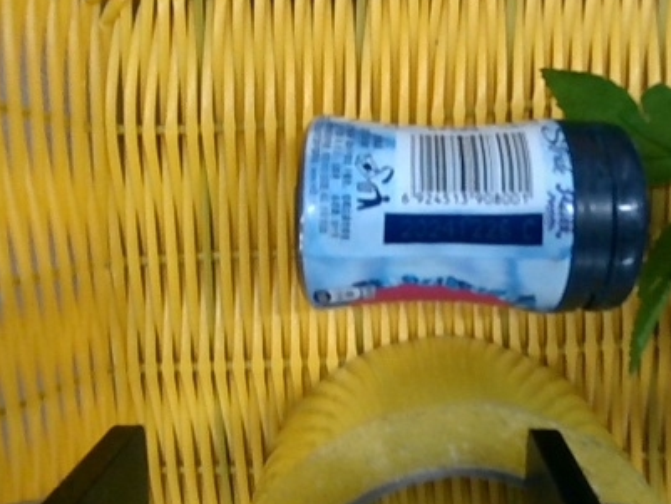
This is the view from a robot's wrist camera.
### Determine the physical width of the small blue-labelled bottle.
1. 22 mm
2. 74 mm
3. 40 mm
3

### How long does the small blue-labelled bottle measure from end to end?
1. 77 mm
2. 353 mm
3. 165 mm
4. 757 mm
1

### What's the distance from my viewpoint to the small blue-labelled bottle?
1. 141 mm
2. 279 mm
1

